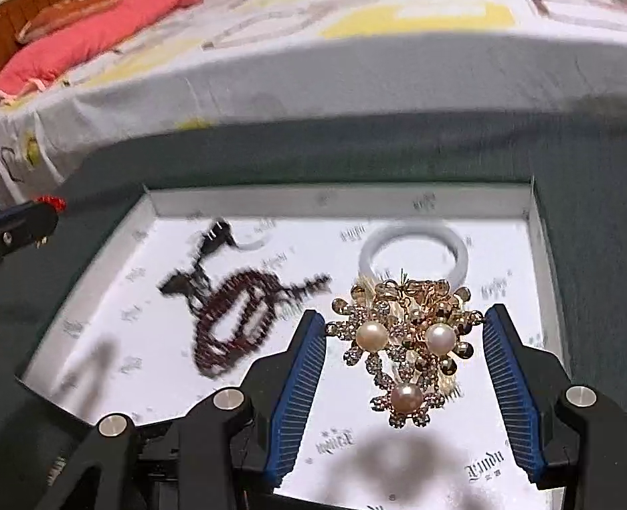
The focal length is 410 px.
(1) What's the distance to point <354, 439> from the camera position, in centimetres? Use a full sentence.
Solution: Point <354, 439> is at a depth of 18.4 centimetres.
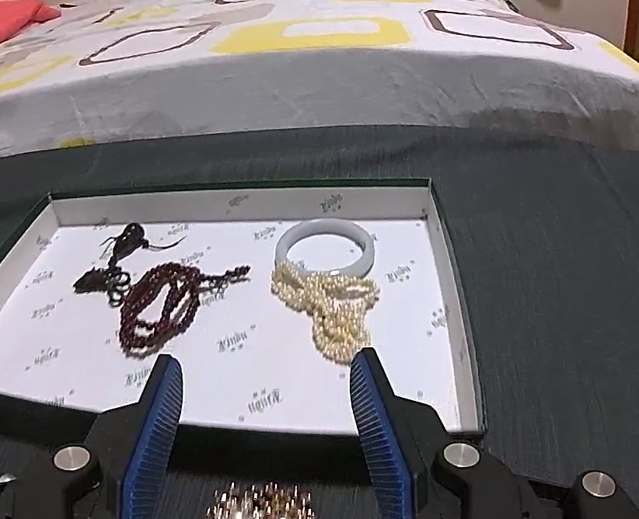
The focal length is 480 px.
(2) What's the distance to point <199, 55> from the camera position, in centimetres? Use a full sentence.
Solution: Point <199, 55> is at a depth of 55.2 centimetres.
